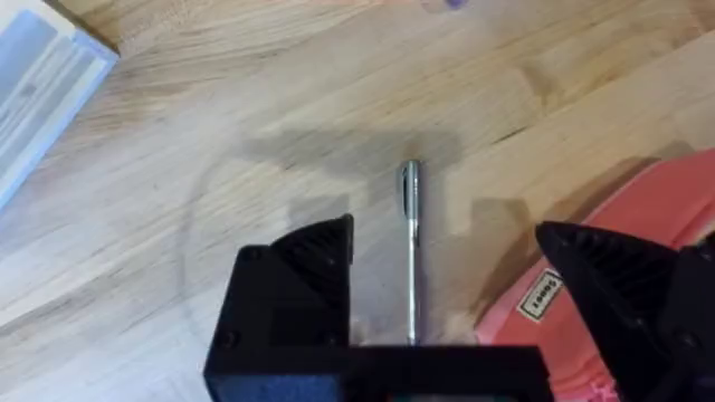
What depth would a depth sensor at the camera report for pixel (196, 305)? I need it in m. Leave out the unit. 0.309
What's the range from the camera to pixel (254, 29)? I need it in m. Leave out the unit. 0.314
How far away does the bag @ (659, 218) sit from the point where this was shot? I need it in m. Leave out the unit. 0.280
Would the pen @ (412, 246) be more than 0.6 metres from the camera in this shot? no
